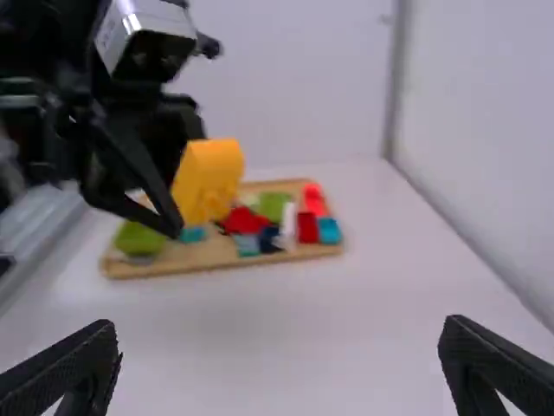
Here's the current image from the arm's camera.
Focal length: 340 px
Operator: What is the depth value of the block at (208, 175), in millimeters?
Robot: 185 millimeters.
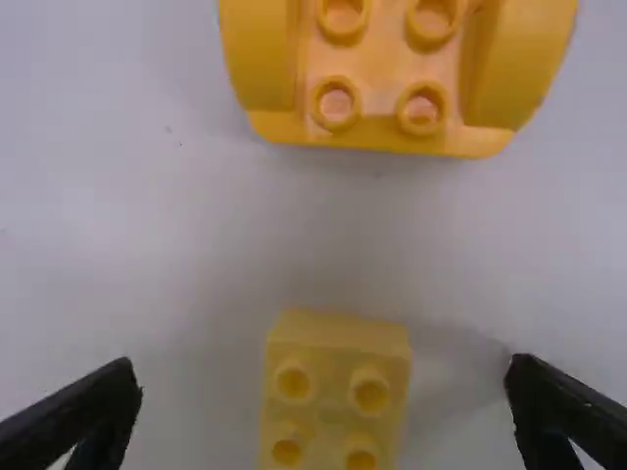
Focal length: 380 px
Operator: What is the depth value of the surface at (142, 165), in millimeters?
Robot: 100 millimeters.
